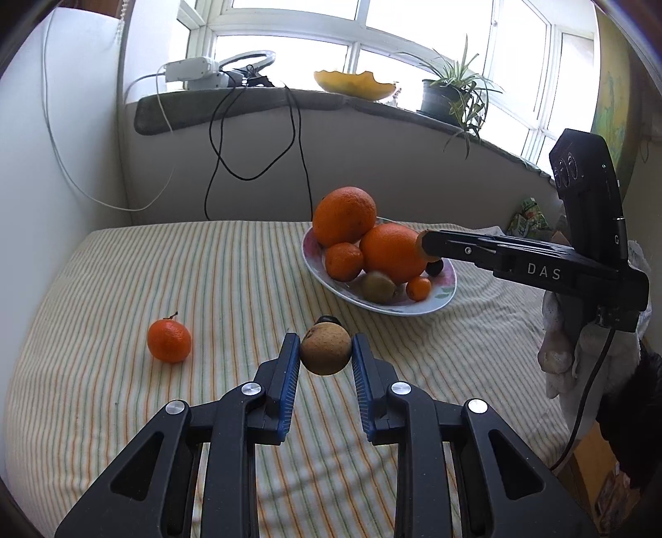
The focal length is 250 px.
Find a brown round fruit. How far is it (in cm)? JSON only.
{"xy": [325, 351], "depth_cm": 10.6}
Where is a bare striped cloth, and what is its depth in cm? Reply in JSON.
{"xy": [169, 271], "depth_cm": 24.6}
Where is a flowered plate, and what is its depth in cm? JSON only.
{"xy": [444, 284], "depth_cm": 25.8}
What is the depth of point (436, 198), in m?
0.624
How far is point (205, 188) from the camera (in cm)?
46.1
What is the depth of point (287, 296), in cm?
25.1
